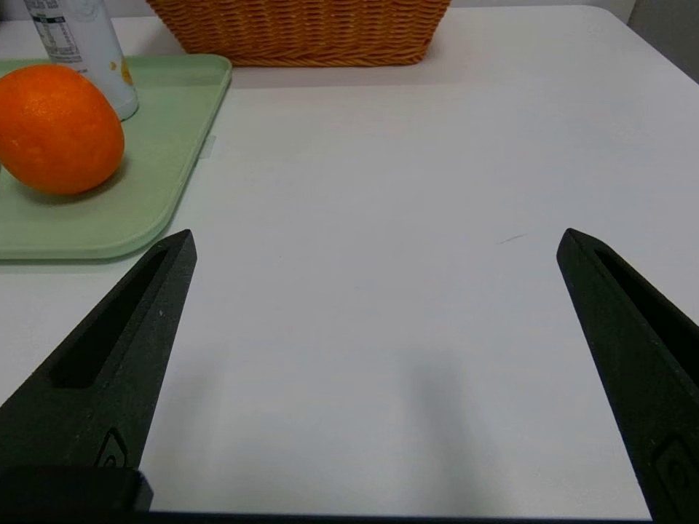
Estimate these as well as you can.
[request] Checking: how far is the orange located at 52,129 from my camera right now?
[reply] 25.7 cm.
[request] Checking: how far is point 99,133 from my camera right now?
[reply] 27.7 cm.
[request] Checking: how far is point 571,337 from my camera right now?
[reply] 22.1 cm.
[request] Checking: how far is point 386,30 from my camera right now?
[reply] 40.6 cm.
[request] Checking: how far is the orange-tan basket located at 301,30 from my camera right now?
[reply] 40.8 cm.
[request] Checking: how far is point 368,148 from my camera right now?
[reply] 34.0 cm.
